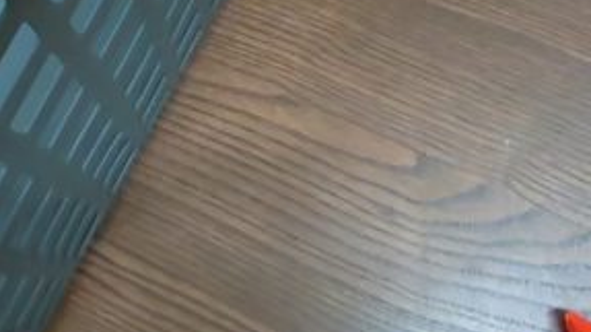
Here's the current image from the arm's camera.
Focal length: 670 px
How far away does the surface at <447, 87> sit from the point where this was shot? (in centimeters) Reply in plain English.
The z-distance from the camera to the surface at <447, 87> is 39.1 cm.
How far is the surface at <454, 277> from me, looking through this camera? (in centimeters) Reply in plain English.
The depth of the surface at <454, 277> is 36.8 cm.
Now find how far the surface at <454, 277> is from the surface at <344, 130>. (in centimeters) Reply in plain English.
Between the surface at <344, 130> and the surface at <454, 277>, the distance is 10.0 cm.
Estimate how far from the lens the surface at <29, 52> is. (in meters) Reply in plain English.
Looking through the camera, the surface at <29, 52> is about 0.191 m away.
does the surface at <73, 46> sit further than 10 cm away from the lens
Yep.
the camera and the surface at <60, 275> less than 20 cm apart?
Nope.
